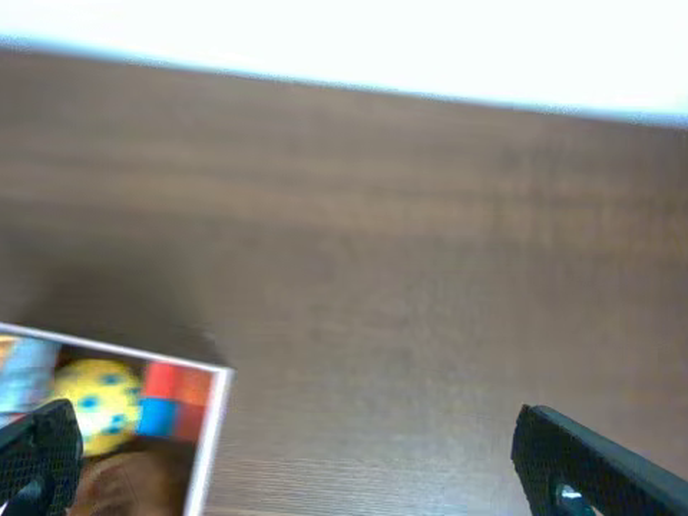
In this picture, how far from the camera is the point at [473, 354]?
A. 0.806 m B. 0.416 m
B. 0.416 m
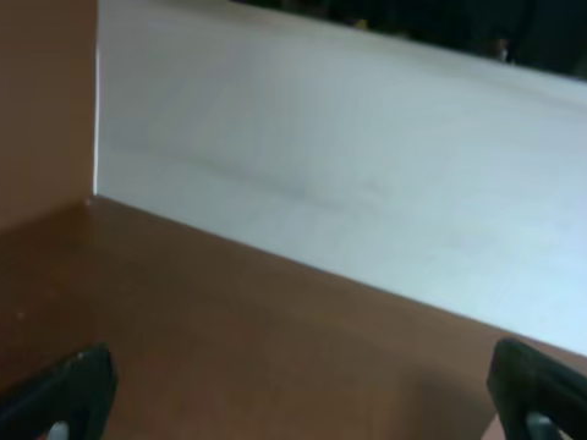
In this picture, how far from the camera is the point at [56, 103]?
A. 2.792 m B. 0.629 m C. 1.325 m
B. 0.629 m
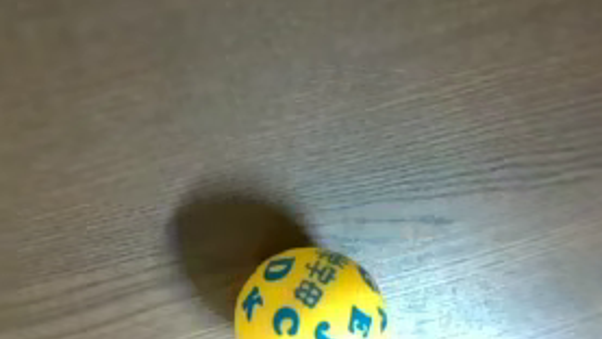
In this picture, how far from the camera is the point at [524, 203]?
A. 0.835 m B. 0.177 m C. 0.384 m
C. 0.384 m
